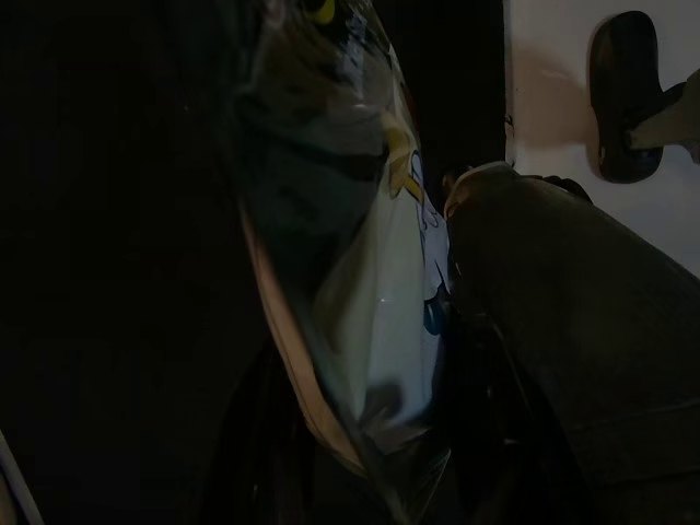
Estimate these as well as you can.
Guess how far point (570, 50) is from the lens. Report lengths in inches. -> 20.5 inches.
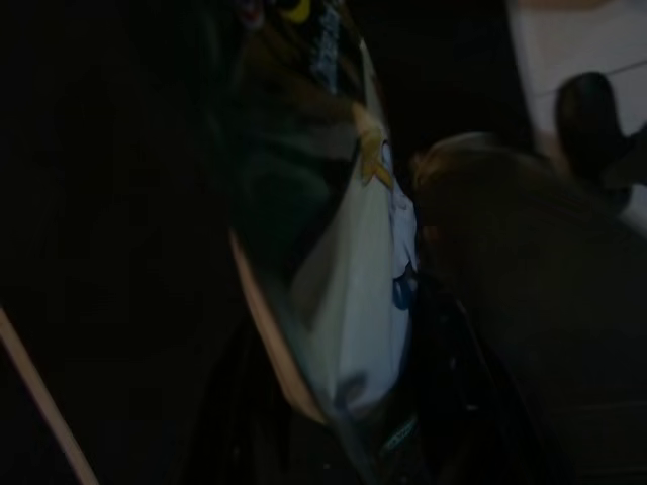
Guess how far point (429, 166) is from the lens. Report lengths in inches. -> 10.6 inches.
